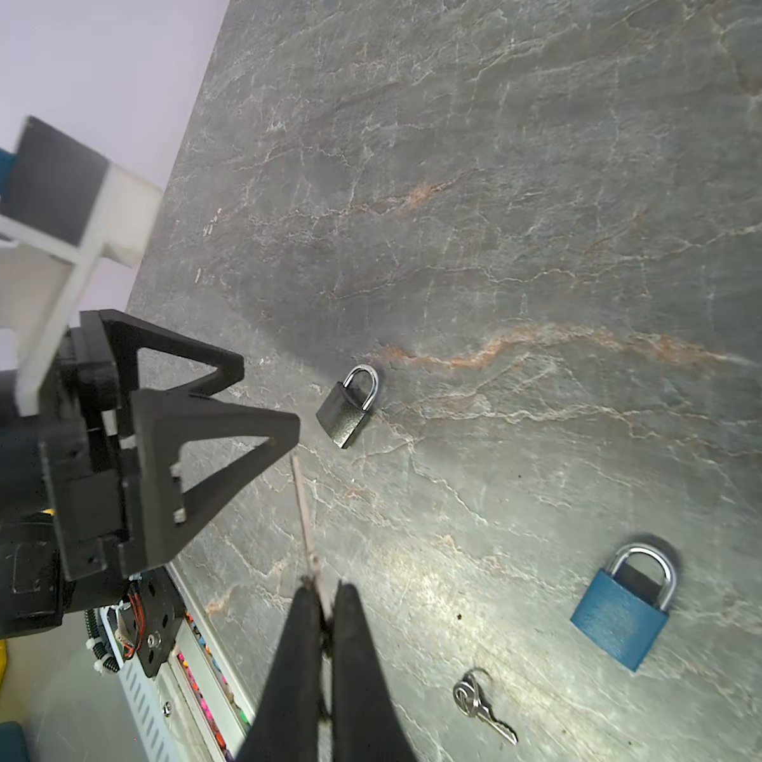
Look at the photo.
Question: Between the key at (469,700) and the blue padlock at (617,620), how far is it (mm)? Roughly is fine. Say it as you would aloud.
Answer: eighty-two millimetres

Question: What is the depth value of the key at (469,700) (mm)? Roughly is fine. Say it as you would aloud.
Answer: two hundred five millimetres

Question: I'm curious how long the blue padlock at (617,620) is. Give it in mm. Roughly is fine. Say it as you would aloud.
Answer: forty-two millimetres

